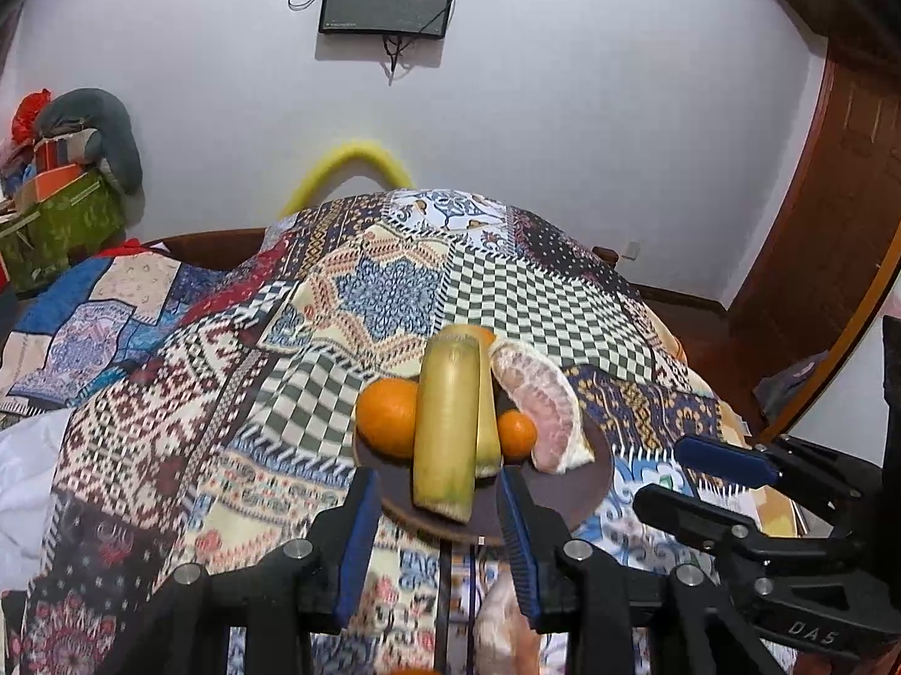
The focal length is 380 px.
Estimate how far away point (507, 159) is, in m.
1.23
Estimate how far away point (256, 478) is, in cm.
22.2
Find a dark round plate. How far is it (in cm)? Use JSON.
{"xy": [572, 496], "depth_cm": 24.2}
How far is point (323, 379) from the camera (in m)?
0.30
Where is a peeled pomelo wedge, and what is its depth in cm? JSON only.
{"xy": [539, 408], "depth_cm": 28.2}
